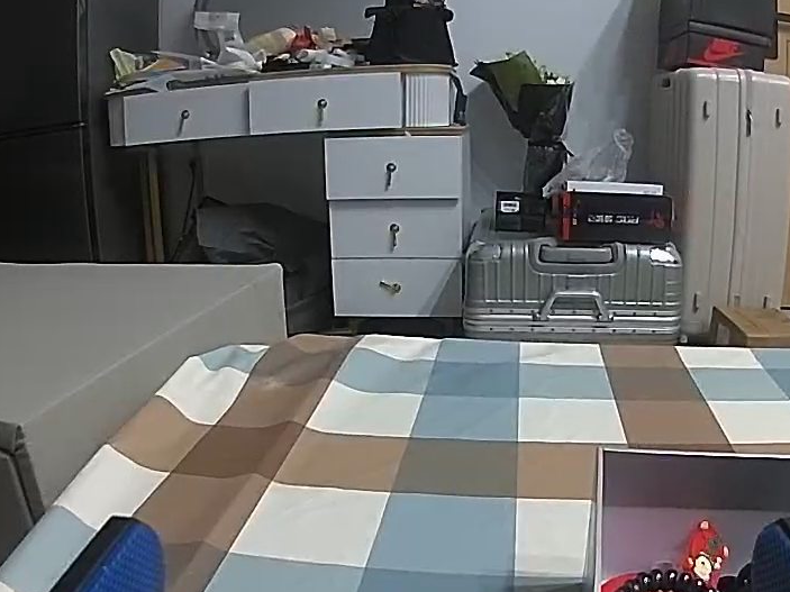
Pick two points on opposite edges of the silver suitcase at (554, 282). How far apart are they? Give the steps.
Real span ≈ 46.4 cm
Edge pixels: (465, 278), (681, 288)
Apparent span = sqrt((681 - 465)^2 + (288 - 278)^2) = 216 px
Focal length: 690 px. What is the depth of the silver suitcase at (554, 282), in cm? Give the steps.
Distance = focal length * real span / apparent span = 690 * 46.4 / 216 = 148.2 cm
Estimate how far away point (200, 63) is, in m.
1.61
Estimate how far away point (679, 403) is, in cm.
43.6
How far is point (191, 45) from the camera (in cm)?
198.4
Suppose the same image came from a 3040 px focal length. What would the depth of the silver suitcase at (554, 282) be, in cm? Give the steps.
Distance = focal length * real span / apparent span = 3040 * 46.4 / 216 = 653.0 cm
